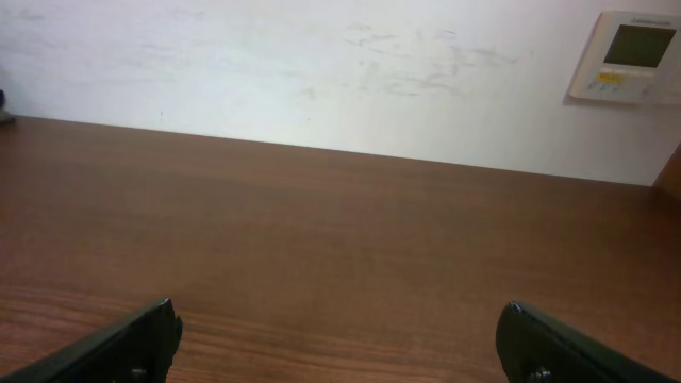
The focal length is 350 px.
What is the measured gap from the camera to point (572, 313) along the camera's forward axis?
0.336m

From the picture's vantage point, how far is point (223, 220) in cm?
41.6

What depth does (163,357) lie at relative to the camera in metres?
0.088

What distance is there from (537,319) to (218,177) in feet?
1.584

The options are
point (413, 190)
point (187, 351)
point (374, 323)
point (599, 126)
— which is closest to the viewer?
point (187, 351)

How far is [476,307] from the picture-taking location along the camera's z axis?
331mm

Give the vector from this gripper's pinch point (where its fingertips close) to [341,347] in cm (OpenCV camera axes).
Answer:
(0.3, 9.3, 18.5)

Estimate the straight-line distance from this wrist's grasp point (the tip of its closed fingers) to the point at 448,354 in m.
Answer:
0.232

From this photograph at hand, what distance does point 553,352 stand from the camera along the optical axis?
0.235ft

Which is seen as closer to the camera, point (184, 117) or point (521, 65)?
point (521, 65)

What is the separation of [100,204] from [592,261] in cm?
60.4

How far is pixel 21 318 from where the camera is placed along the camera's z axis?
0.907 feet

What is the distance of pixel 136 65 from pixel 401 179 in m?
0.486

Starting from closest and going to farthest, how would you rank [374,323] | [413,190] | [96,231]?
[374,323]
[96,231]
[413,190]

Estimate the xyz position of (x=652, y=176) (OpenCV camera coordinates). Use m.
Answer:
(0.571, -0.026, 0.619)

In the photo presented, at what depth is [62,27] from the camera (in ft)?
1.839

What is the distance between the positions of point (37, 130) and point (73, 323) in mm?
485

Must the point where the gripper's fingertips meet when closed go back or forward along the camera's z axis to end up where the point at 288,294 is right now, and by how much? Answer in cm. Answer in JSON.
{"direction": "forward", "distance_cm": 23.0}

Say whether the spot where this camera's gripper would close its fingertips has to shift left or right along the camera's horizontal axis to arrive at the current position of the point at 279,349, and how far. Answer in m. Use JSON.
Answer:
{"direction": "left", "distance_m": 0.046}

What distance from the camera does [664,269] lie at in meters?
0.413

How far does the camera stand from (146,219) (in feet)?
1.325

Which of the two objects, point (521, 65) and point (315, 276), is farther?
point (521, 65)

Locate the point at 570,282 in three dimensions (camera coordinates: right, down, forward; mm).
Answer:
(256, 101, 376)

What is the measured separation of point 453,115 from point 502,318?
544mm

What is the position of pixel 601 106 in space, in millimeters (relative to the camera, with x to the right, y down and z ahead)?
(438, -139, 566)

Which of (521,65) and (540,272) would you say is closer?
(540,272)

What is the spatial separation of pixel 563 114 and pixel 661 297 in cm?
32.1
